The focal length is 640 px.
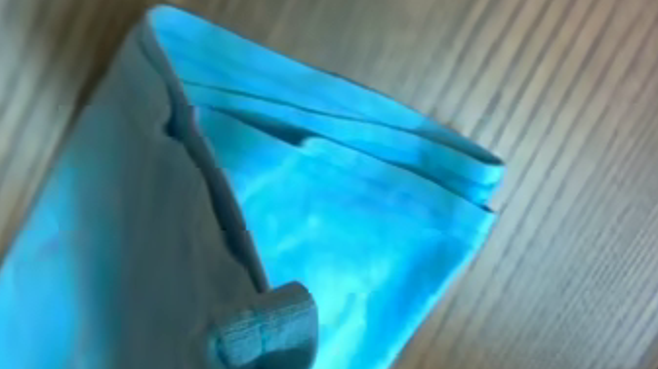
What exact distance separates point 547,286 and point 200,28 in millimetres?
195

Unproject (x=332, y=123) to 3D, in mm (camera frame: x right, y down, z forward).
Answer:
(1, -22, 237)

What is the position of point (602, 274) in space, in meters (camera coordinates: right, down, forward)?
(0.124, 0.042, 0.310)

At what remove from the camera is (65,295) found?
221mm

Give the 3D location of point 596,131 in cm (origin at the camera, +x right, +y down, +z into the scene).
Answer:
(10.9, -2.1, 28.0)

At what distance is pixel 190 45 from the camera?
0.213m

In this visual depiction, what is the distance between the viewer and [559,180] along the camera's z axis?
0.928 feet

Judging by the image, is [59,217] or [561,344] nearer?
[59,217]

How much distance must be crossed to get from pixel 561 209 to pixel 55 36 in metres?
0.217

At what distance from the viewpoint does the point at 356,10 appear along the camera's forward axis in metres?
0.229

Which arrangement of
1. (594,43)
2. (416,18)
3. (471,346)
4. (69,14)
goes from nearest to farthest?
(69,14)
(416,18)
(594,43)
(471,346)

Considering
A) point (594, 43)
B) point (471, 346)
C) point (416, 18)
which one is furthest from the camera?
point (471, 346)

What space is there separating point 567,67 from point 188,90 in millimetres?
149

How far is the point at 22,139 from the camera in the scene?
20.7 cm

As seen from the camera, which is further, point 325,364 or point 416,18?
point 325,364

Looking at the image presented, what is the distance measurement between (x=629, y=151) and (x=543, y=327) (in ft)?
0.289

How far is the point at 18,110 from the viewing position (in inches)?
7.99

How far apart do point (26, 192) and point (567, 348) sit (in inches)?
10.15

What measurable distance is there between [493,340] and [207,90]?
0.179m

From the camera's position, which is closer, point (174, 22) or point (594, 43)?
point (174, 22)

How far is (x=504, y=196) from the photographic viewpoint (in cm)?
27.7

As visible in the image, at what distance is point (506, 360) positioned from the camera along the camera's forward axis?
312 mm

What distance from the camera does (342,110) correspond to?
0.786ft
